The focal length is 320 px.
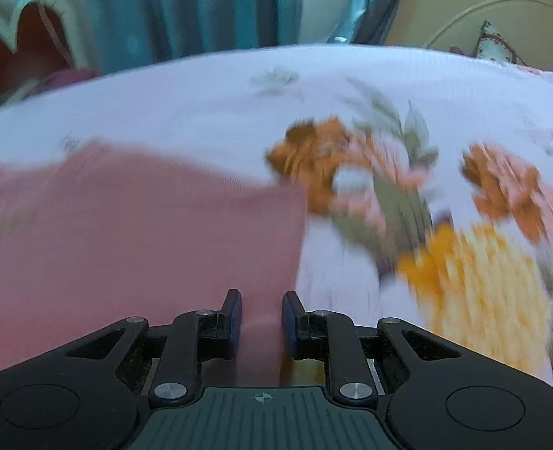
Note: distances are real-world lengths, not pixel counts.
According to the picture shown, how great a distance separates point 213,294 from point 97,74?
4.624 feet

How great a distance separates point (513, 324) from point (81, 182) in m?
0.32

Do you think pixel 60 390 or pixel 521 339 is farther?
pixel 521 339

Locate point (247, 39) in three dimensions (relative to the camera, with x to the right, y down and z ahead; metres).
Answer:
(-0.100, -0.689, 1.026)

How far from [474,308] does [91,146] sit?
0.32 metres

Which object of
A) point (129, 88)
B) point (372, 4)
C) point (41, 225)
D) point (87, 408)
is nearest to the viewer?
point (87, 408)

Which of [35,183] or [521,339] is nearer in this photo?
[521,339]

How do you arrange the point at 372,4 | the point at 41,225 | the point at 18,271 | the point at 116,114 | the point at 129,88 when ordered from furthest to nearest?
the point at 372,4 > the point at 129,88 > the point at 116,114 > the point at 41,225 > the point at 18,271

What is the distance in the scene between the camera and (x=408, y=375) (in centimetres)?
6.2

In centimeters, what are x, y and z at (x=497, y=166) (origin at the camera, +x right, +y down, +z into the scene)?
(19.4, -5.1, 22.4)

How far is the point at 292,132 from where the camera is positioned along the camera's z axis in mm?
252

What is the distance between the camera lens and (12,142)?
0.29 meters

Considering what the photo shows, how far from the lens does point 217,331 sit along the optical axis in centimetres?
9.4

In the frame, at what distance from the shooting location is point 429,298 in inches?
6.27

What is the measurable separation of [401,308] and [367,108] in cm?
19.3

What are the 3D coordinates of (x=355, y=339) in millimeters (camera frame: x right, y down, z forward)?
(22, 32, 82)

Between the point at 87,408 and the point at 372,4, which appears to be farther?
the point at 372,4

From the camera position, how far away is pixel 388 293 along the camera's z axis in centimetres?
16.4

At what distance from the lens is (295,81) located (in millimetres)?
305

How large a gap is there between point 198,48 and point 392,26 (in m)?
0.76

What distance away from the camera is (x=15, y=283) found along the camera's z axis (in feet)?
0.52

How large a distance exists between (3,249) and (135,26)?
114.4 centimetres

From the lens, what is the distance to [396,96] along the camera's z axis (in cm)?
28.7
